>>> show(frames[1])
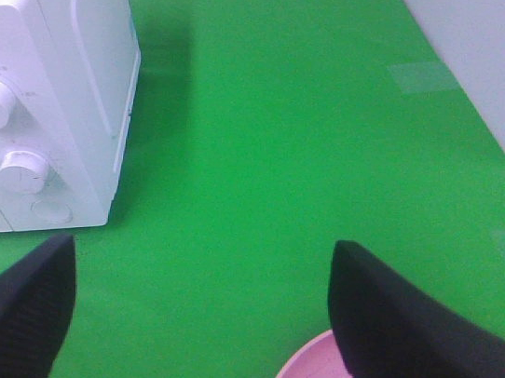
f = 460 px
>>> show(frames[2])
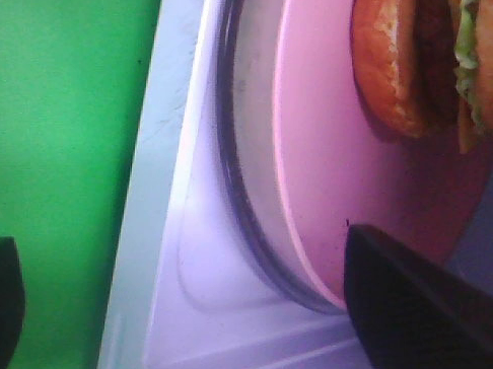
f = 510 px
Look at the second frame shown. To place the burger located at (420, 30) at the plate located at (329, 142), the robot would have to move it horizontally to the left in the image.
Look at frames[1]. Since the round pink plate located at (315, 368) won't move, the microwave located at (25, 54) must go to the right in the image to meet it.
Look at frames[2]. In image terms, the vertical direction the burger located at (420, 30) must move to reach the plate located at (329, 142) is down.
